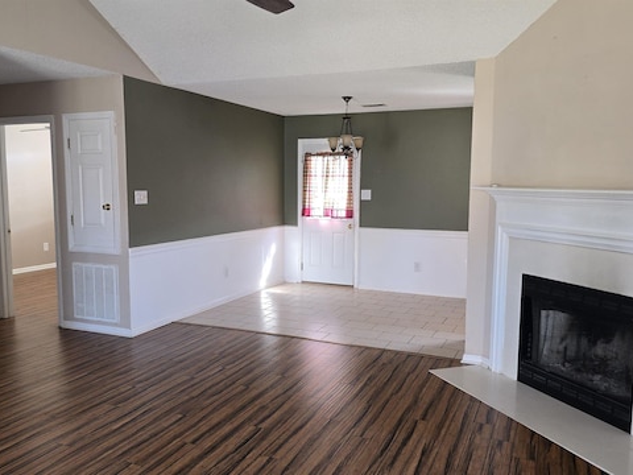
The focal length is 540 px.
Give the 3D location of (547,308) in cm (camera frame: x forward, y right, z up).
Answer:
(369, 155, -47)

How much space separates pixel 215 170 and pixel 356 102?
1.80 m

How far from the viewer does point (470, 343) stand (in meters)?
4.29

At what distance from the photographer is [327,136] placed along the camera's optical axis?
7304mm

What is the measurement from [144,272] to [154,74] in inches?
72.6

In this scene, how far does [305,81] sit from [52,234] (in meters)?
5.53

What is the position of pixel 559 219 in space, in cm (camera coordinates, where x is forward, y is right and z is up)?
(349, 154, 11)

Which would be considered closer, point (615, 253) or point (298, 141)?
point (615, 253)

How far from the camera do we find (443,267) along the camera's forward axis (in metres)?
6.84

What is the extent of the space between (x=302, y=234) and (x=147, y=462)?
5.12m

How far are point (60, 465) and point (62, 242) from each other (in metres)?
2.88

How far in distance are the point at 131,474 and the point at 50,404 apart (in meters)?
1.14

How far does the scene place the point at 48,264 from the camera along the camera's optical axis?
27.3 ft

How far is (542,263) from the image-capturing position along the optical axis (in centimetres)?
369

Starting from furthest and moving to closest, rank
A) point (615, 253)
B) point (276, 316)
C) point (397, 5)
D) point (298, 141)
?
point (298, 141), point (276, 316), point (397, 5), point (615, 253)

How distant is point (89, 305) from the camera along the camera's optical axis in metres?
5.02

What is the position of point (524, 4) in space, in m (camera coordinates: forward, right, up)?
(3.55, 1.34, 1.51)

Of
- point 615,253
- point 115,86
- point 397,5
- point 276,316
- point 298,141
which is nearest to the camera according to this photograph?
point 615,253

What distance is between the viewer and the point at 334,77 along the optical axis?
4679 millimetres

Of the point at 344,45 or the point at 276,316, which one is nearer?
the point at 344,45

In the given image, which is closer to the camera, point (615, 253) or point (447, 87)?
point (615, 253)

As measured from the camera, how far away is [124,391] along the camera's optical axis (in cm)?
362

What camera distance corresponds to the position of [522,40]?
3.75 m
